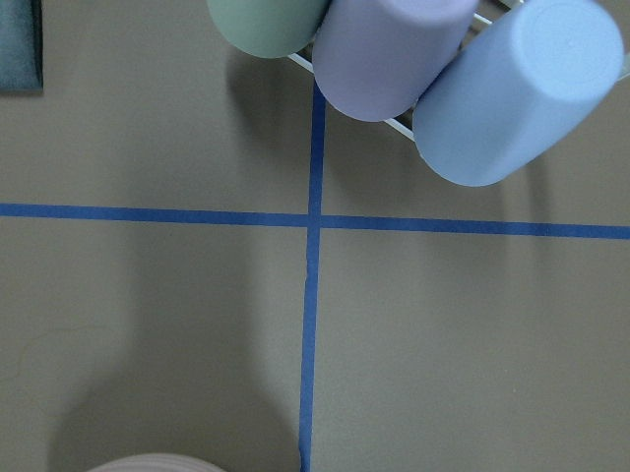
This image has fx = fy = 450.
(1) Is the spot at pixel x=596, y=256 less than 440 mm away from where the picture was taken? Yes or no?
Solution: yes
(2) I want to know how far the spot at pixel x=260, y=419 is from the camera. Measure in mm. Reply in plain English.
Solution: Somewhere near 359 mm.
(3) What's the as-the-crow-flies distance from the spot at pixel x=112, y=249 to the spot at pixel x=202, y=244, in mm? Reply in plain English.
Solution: I'd say 71 mm.
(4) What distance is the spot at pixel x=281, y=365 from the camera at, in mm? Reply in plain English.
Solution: Close to 358 mm.
